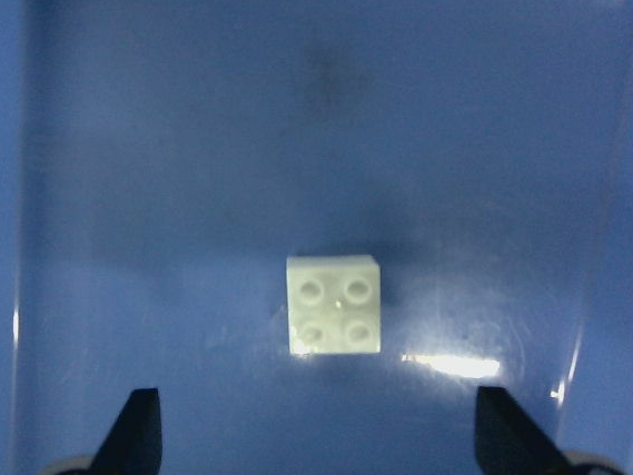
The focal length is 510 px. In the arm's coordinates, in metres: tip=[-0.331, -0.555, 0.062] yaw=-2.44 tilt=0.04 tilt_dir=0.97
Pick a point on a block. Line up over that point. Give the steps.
Block: at (333, 290)
Going straight down, the gripper lands at: (315, 343)
Offset right in the picture: about 0.007 m
Offset up in the picture: about 0.020 m
Picture right, in the arm's axes = (cos(yaw), sin(yaw)) = (cos(-2.44), sin(-2.44)) = (-0.764, -0.645)
Picture up, in the arm's axes = (-sin(yaw), cos(yaw)) = (0.645, -0.764)
Move = offset right * picture right + offset up * picture up = 0.007 * (-0.764, -0.645) + 0.020 * (0.645, -0.764) = (0.008, -0.020) m
Goal = tip + move = (-0.331, -0.555) + (0.008, -0.020) = (-0.323, -0.575) m
Distance to move = sqrt(0.008^2 + (-0.020)^2) = 0.022 m
Lined up to begin with (within 0.02 m)? 0.022 >= 0.02, so no
